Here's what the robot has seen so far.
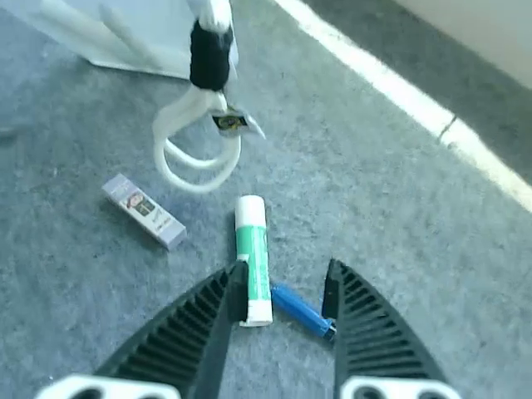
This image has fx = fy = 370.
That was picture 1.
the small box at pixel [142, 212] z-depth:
235 millimetres
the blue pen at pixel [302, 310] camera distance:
220 millimetres
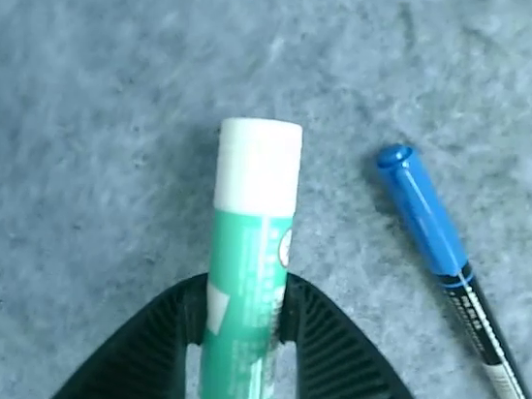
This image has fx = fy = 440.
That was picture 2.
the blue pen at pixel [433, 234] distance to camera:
123 millimetres
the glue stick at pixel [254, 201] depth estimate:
105 millimetres
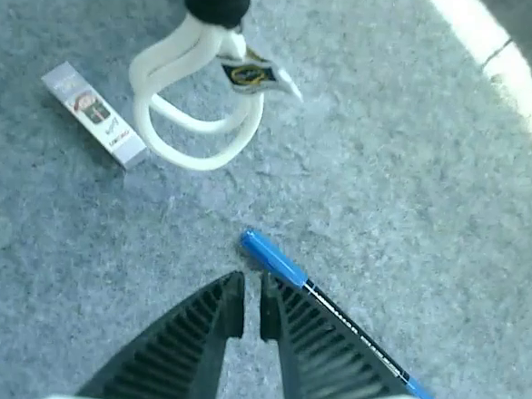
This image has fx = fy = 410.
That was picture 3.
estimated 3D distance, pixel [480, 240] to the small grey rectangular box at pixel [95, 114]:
228 millimetres
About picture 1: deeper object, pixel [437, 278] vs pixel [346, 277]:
pixel [437, 278]
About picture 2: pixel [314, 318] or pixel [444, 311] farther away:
pixel [444, 311]
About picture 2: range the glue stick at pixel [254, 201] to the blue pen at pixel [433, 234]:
54 millimetres
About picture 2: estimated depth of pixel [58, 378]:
157 millimetres
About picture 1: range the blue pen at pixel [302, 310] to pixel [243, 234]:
58 millimetres
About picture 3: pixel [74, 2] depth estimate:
233 millimetres
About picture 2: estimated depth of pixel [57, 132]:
124 millimetres
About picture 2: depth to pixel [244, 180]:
105 millimetres
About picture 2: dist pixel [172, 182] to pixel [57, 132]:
34 millimetres
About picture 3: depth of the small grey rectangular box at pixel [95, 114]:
204 millimetres
